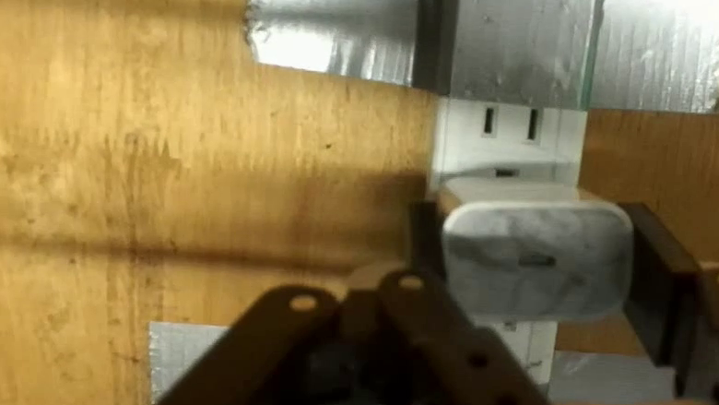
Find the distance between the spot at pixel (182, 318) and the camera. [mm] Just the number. 245
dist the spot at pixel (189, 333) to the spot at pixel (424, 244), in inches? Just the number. 5.1
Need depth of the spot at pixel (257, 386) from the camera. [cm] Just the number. 9.6
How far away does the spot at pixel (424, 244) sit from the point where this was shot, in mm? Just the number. 145
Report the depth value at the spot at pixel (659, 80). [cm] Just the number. 22.2
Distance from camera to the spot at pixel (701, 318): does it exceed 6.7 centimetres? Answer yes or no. Yes
